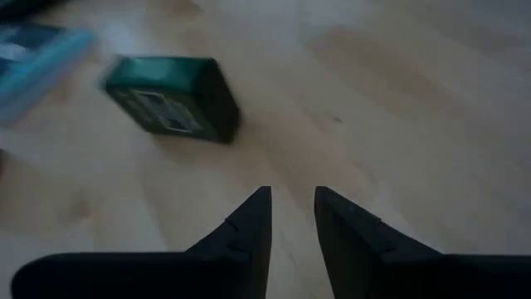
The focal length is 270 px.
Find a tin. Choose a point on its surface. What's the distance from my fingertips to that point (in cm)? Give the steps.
Where the fingertips would meet: pixel (293, 196), depth ≈ 10.9 cm
Tin: pixel (170, 98), depth ≈ 17.0 cm
Forward = object depth − fingertip depth = 17.0 − 10.9 = 6.1 cm
Right of the fingertips ≈ -7.2 cm
Down from the fingertips ≈ -5.2 cm
Distance = √(forward² + right² + down²) = √(6.1² + (-7.2)² + (-5.2)²) = 10.8 cm
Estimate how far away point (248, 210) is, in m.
0.08
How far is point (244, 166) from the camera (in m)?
0.19
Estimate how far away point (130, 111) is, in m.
0.20
